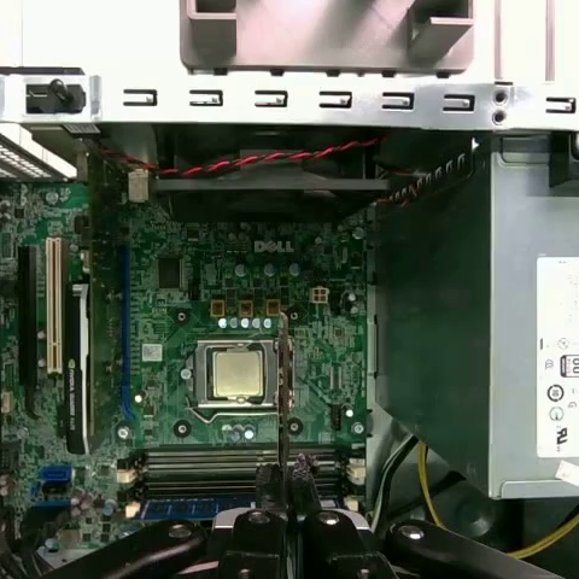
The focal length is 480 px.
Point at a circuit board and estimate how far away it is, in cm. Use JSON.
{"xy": [174, 308], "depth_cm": 31.8}
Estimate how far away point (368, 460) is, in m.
0.34
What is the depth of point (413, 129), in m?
0.17
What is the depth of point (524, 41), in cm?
34.0
